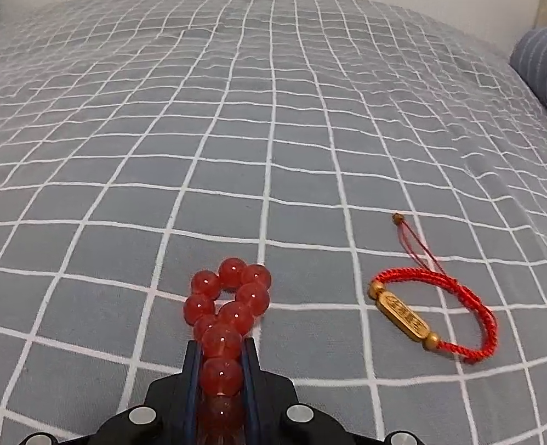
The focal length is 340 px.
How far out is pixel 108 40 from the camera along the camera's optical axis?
1.635 feet

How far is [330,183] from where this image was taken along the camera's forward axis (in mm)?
226

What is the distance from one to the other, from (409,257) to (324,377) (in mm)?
92

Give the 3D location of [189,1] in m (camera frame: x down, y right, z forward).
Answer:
(-0.498, -0.158, 0.618)

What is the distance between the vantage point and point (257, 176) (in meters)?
0.221

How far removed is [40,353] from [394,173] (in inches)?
10.06

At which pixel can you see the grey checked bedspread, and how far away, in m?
[222,131], 0.264 m

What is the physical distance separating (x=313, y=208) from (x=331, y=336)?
86 millimetres

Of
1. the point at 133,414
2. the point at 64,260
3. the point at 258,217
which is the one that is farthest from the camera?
the point at 258,217

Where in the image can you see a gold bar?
(403, 316)

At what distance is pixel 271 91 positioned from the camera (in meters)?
0.344

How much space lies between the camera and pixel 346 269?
0.170 meters

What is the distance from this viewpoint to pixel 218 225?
181mm

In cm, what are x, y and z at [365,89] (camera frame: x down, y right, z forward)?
(-16.7, 11.8, 39.0)

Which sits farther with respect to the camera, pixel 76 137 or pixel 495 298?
pixel 76 137

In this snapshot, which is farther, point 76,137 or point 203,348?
point 76,137

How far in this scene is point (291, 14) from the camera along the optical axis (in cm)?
61.0

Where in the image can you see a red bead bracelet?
(228, 315)

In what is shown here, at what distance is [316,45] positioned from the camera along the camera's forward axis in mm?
516

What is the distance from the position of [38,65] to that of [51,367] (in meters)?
0.563
